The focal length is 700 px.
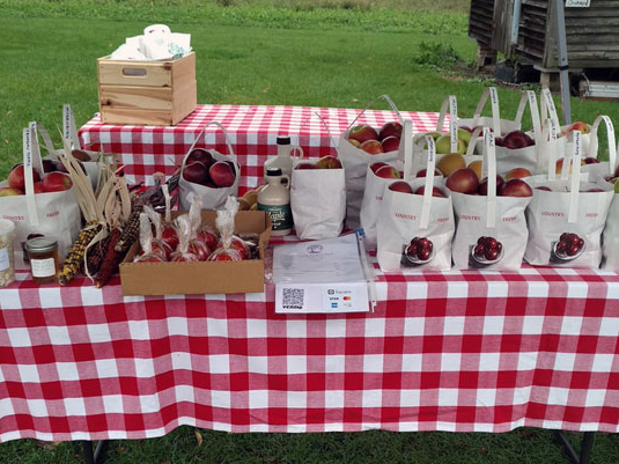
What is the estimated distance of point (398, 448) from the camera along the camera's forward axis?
324 centimetres

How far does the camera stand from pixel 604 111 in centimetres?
1065

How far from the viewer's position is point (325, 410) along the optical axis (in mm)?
2570

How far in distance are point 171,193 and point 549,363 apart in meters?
1.63

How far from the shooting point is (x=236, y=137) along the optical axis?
195 inches

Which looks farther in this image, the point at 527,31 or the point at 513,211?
the point at 527,31

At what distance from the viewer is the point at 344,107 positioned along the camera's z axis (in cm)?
1084

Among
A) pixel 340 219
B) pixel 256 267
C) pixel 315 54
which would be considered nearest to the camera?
pixel 256 267

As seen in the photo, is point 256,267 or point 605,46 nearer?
point 256,267

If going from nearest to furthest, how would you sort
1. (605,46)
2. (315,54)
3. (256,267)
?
(256,267), (605,46), (315,54)

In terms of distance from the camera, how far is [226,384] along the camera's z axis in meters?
2.54

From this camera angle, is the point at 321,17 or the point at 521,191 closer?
the point at 521,191

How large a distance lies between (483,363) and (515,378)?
15 cm

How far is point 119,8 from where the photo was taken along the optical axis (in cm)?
2533

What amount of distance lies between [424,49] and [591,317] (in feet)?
46.9

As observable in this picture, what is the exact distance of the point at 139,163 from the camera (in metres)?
5.06

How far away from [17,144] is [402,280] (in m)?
7.38

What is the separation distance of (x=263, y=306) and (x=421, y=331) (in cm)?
56

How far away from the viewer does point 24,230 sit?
2466mm

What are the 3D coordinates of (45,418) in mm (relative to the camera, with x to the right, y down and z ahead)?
(-950, 675, 2577)

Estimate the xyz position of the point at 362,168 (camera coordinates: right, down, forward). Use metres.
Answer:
(0.23, -0.27, 3.00)

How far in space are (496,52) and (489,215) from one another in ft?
42.4

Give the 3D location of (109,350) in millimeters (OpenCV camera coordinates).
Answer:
(-690, 409, 2462)
